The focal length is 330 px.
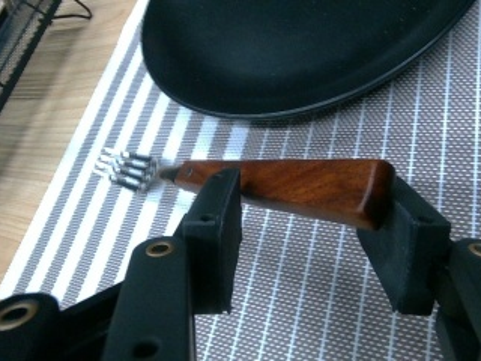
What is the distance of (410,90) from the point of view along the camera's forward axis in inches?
6.12

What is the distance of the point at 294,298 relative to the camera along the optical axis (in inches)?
5.62

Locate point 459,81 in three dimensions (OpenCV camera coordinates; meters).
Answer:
(0.105, -0.047, 0.147)

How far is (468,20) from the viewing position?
156 mm

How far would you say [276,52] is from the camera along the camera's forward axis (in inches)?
7.64

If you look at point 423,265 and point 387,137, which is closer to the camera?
point 423,265

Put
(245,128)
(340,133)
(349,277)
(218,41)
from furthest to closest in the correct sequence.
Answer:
(218,41), (245,128), (340,133), (349,277)

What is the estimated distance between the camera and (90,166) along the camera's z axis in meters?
0.239

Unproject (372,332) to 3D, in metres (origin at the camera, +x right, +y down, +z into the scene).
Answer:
(0.052, 0.060, 0.124)

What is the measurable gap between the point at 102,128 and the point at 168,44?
0.262 feet

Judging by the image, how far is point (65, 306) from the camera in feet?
0.647

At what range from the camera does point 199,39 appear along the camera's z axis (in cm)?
22.5

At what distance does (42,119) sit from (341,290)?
0.921 ft

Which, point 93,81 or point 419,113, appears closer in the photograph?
point 419,113

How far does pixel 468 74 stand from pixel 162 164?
0.174m

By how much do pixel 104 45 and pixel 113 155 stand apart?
130 mm

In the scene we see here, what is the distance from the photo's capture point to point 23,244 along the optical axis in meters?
0.237

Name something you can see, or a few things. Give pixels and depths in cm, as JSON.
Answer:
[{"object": "fork", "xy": [281, 181], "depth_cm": 9.5}]
